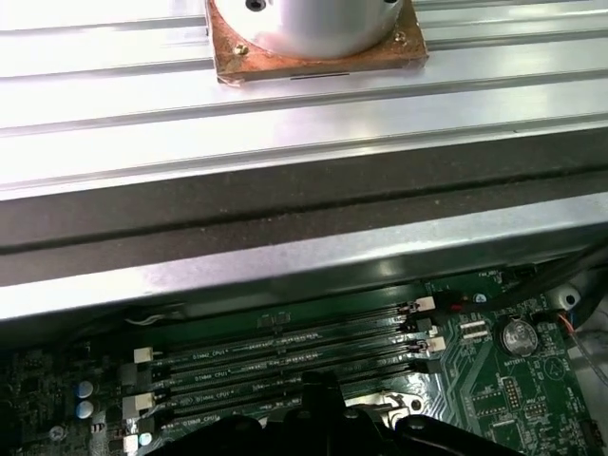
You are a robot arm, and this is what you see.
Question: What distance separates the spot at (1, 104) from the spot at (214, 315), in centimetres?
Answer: My estimate is 20.6 centimetres.

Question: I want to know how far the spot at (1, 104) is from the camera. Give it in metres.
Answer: Its depth is about 0.246 metres.

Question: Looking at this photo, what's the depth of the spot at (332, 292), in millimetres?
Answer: The depth is 203 millimetres.

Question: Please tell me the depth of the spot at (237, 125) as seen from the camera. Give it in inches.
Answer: 10.2 inches, roughly.

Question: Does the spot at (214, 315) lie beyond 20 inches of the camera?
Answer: no

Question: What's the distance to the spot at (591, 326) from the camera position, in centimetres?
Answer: Close to 23.4 centimetres.

